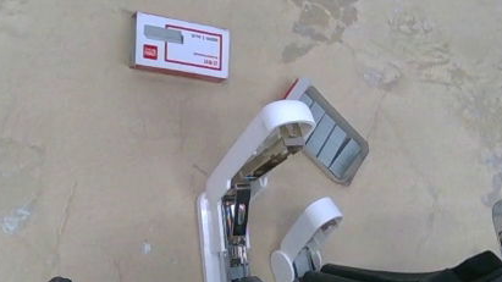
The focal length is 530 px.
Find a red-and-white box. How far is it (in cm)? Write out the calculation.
Pixel: (180, 48)
Endpoints: (134, 39), (227, 55)
Size in the image = √((227 − 134)² + (55 − 39)²) = 94 px
True size ≈ 6.7 cm
Depth = focal length × true size ÷ size in the image = 530 × 6.7 ÷ 94 = 37.8 cm
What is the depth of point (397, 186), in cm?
44.2
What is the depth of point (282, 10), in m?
0.415
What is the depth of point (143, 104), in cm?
36.3
